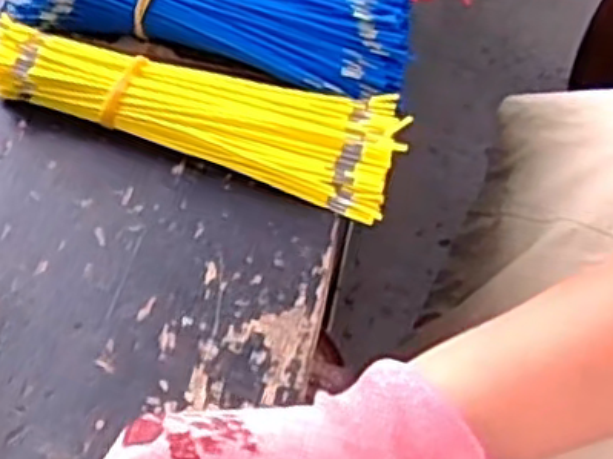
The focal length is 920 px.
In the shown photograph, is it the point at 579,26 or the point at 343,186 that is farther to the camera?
the point at 579,26

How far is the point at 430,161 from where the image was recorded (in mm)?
1244

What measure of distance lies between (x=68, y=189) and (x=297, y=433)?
0.787 feet

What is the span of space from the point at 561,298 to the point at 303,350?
123mm

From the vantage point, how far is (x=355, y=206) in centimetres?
48.1

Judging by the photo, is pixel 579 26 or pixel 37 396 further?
pixel 579 26

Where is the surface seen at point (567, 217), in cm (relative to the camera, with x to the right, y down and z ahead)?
(15.2, -0.9, 56.2)

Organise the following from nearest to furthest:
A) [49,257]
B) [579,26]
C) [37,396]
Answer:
1. [37,396]
2. [49,257]
3. [579,26]

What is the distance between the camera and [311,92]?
51.2 centimetres

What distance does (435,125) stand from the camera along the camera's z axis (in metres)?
1.26

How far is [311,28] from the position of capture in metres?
0.53

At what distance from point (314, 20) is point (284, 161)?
0.10 m

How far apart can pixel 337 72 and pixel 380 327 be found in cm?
60.4

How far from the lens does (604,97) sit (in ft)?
1.95

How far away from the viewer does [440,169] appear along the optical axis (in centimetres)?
124.1

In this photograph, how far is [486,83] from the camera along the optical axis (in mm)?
1335

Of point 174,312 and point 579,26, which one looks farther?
point 579,26

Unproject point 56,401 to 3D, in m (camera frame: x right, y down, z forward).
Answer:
(-0.113, 0.077, 0.417)

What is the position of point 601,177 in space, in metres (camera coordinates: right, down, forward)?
(0.170, -0.032, 0.557)

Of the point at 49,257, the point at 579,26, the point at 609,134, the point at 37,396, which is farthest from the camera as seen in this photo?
the point at 579,26

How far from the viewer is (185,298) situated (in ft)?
1.48

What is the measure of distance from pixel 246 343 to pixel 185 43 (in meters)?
0.20

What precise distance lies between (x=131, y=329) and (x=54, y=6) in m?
0.22
